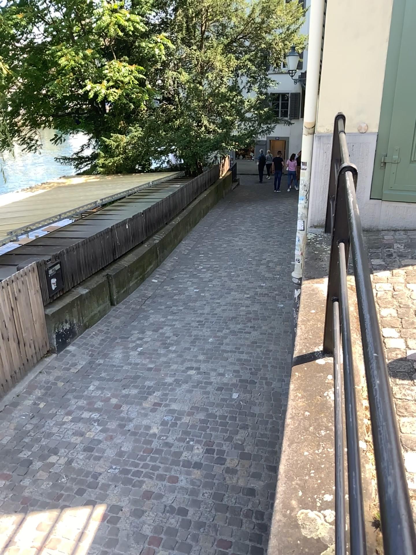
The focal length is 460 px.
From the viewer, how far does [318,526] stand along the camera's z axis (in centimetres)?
151

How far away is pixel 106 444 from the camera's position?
4.25 metres

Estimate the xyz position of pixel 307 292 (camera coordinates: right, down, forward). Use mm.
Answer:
(622, 106, 2908)

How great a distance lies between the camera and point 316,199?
3891 millimetres

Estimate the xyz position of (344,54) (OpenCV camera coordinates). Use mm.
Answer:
(1031, -1684, 3512)

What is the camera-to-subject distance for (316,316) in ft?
8.77

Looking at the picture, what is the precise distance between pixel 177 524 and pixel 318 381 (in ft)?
6.35

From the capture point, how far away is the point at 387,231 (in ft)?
12.1

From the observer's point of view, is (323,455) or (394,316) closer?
(323,455)

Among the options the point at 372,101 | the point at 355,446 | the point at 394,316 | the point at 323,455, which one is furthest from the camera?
the point at 372,101

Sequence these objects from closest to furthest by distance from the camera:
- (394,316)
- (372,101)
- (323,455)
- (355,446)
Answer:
(355,446) → (323,455) → (394,316) → (372,101)

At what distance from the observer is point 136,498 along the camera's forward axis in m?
3.62

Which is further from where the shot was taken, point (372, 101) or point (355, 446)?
point (372, 101)

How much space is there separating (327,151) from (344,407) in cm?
300

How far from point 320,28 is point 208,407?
3591 millimetres

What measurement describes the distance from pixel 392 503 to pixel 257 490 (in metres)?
2.41

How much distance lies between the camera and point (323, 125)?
3738mm

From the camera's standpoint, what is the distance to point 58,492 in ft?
12.1

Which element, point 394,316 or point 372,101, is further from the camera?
point 372,101

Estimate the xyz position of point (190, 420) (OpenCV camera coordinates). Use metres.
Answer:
(-0.18, 1.43, 4.56)

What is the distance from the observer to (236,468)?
391 cm

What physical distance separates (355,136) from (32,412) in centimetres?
411

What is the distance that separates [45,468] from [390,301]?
313cm
